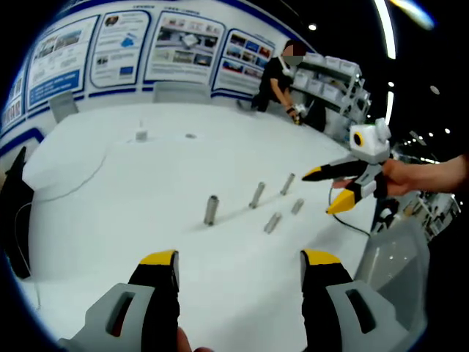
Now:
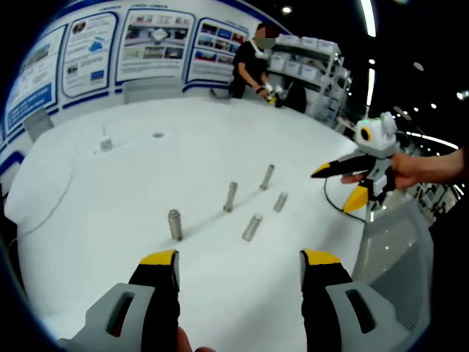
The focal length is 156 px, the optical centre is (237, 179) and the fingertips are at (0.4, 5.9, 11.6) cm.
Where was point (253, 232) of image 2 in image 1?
[273, 227]
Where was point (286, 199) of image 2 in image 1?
[302, 205]
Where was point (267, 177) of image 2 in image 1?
[287, 184]
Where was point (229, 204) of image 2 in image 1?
[254, 202]
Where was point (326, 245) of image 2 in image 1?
[334, 248]
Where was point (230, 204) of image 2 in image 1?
[256, 202]
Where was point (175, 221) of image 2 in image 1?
[213, 205]
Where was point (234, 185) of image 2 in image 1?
[262, 185]
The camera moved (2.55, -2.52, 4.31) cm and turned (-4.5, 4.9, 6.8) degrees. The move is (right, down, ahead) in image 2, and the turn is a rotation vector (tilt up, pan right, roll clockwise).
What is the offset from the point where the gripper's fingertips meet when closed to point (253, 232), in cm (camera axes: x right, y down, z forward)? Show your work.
Match in image 1: (273, 227)
Lens distortion: small
Corrected for the turn = (273, 227) rotated by (4.5, -4.9, -6.8) degrees = (263, 210)
Disparity in y = 210 - 232 = -22 px
Pixels from centre = 210 - 179 = 31 px
Depth = (focal length · move down - pixels from centre · move ahead) / disparity = (156 · (-2.52) - 31 · 4.31) / (-22) = (-393.12 - 133.61) / (-22) = -526.73 / (-22) = 23.9 cm
Right of the camera ≈ 2.7 cm
Down from the camera ≈ 8.5 cm
Offset = (right, down, depth) - fingertips = (2.7, 8.5, 23.9) - (0.4, 5.9, 11.6) = (2.3, 2.6, 12.3) cm
Between the fingers? no
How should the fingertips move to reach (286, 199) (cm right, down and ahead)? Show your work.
Match in image 1: (302, 205)
Lens distortion: too large to triangulate
Estimated depth ≈ 31.2 cm
Right of the camera ≈ 10.2 cm
Down from the camera ≈ 4.1 cm
Offset = (right, down, depth) - fingertips = (10.2, 4.1, 31.2) - (0.4, 5.9, 11.6) = (9.8, -1.8, 19.6) cm
Between the fingers? no
